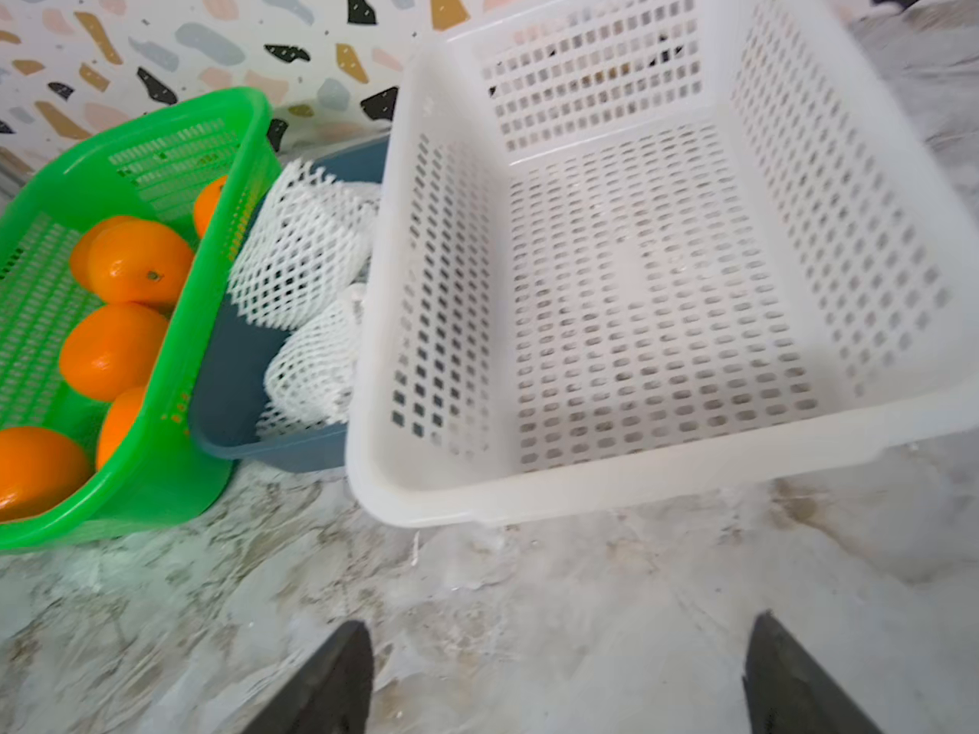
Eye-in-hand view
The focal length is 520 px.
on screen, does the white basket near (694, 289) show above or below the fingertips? above
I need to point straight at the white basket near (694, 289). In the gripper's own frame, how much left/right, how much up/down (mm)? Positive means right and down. 86, 28
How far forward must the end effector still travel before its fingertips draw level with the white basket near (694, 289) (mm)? 256
